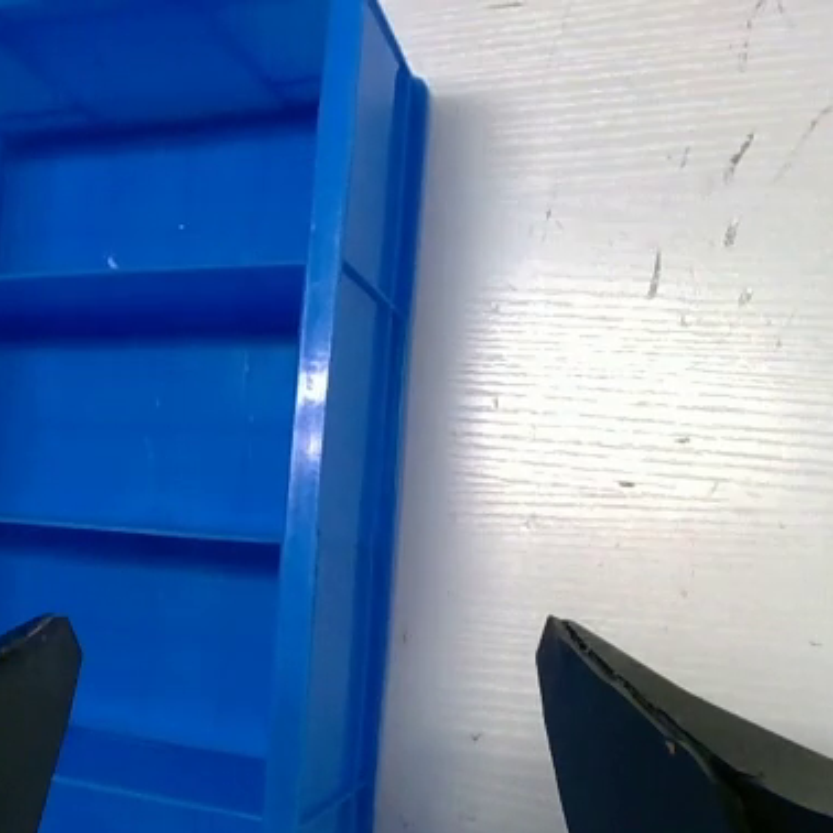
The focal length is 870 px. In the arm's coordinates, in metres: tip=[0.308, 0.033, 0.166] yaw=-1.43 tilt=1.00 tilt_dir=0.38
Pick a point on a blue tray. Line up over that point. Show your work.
Blue tray: at (217, 331)
Spot straight below the gripper: (477, 621)
Offset right in the picture ≈ -0.099 m
Offset up in the picture ≈ 0.108 m
Picture right, in the arm's axes = (cos(yaw), sin(yaw)) = (cos(-1.43), sin(-1.43)) = (0.140, -0.990)
Picture up, in the arm's axes = (-sin(yaw), cos(yaw)) = (0.990, 0.140)
Move = offset right × picture right + offset up × picture up = -0.099 × (0.140, -0.990) + 0.108 × (0.990, 0.140) = (0.093, 0.113) m
Goal = tip + move = (0.308, 0.033) + (0.093, 0.113) = (0.401, 0.146) m
Distance to move = √(0.093² + 0.113²) = 0.146 m
Lined up before the move (within 0.02 m)? 0.146 ≥ 0.02, so no
